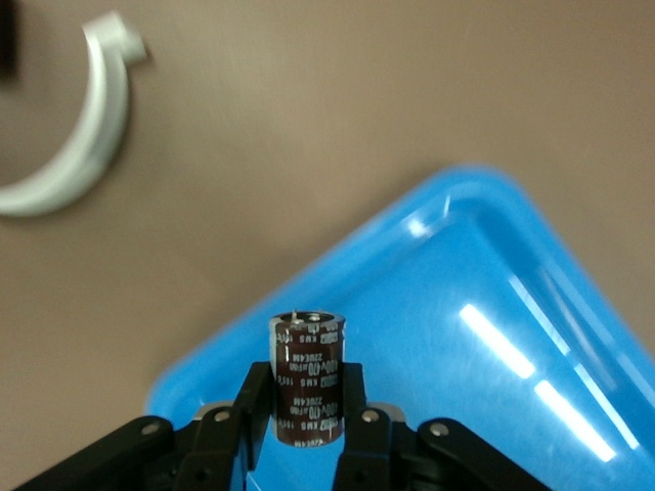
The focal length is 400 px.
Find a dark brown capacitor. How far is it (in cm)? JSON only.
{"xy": [305, 376], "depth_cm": 14.1}
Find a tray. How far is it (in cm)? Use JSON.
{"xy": [490, 307], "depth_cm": 24.3}
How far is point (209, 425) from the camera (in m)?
0.11
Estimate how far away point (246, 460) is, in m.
0.12
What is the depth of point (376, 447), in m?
0.10
